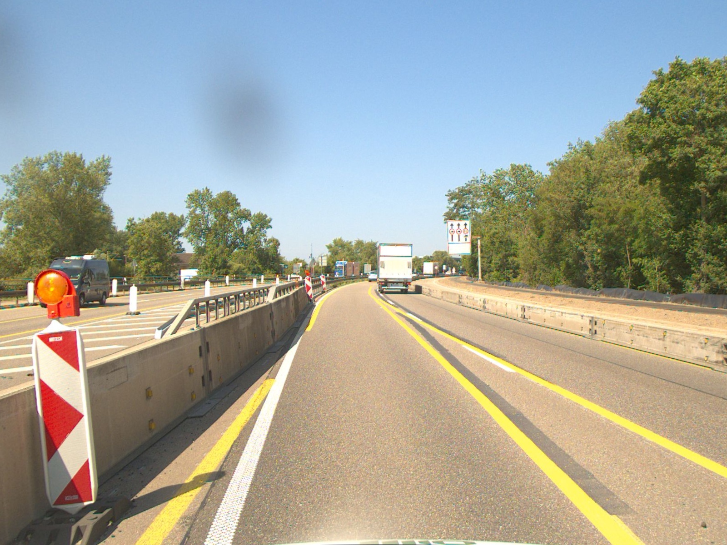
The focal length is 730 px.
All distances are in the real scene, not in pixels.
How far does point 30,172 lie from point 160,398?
58.0 m

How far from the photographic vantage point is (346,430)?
7242 millimetres

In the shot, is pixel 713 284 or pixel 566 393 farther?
pixel 713 284

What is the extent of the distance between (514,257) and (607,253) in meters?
35.8

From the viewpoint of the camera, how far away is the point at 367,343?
52.6 ft

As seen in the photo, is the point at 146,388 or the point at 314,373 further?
the point at 314,373

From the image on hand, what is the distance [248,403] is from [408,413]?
1.95m

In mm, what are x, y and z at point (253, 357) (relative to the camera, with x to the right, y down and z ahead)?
(-1818, 1341, 12217)

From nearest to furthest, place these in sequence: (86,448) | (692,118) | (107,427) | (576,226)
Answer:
(86,448) < (107,427) < (692,118) < (576,226)

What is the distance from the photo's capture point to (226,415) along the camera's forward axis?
8.11 m

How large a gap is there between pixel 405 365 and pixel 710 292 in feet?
92.5

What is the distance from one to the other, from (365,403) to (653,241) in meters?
32.9

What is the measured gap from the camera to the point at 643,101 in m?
32.0

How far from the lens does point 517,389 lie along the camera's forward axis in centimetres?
981

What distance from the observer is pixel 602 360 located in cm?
1290

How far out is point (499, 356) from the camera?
13.7 meters

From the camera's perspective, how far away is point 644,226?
37480mm

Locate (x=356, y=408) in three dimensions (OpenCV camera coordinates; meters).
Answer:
(-0.08, 1.48, 8.38)

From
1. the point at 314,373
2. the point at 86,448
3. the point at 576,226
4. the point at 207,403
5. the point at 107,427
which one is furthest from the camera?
the point at 576,226

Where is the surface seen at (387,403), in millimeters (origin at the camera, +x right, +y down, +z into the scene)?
(285, 1479, 8716)

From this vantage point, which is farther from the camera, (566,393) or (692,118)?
(692,118)

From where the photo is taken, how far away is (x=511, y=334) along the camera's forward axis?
18835mm

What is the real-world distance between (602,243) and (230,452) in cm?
3996
